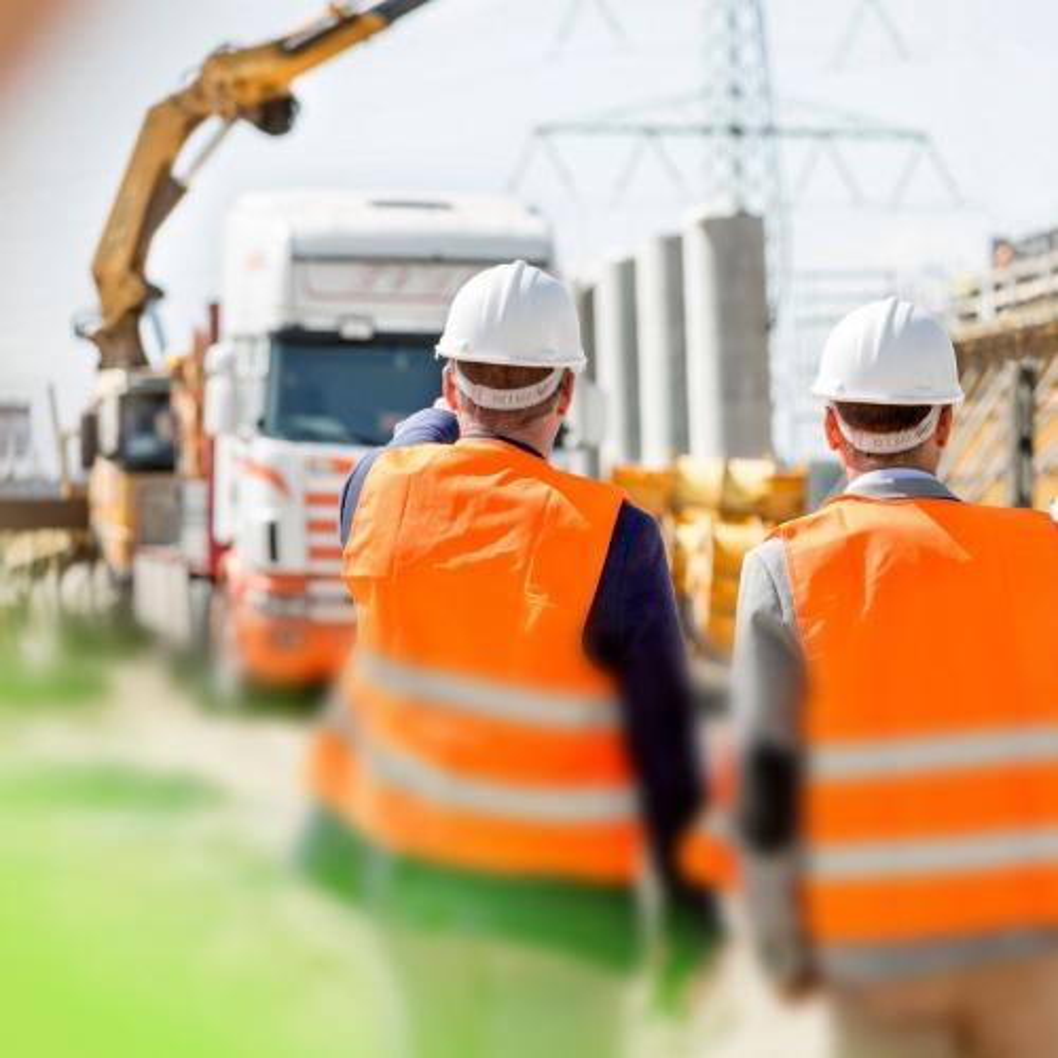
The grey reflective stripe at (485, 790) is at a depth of 414 centimetres.
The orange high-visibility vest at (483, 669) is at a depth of 420 centimetres.
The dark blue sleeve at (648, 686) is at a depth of 417 centimetres.
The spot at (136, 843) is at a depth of 392 centimetres.
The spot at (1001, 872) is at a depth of 455 centimetres.
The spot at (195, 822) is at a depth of 394 centimetres.
